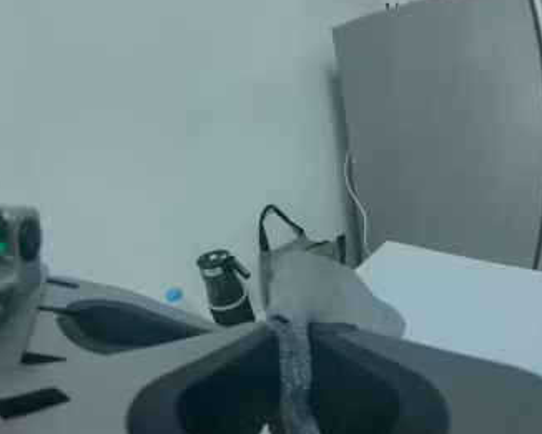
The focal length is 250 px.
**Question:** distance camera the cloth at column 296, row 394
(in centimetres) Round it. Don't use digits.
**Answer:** ten centimetres

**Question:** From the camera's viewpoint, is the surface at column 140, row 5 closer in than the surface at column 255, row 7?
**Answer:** yep

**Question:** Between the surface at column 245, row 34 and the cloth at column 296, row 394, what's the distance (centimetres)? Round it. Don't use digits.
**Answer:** seventy-two centimetres

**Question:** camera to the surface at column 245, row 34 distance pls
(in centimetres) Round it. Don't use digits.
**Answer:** fifty-six centimetres

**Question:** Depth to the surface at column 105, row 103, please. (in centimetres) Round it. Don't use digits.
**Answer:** forty-two centimetres

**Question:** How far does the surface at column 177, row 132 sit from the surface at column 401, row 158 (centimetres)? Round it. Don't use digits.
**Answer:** fifty-five centimetres

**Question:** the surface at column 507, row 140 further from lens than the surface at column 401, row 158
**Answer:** nope

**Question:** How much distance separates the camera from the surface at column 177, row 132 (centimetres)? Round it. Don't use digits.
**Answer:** fifty-two centimetres

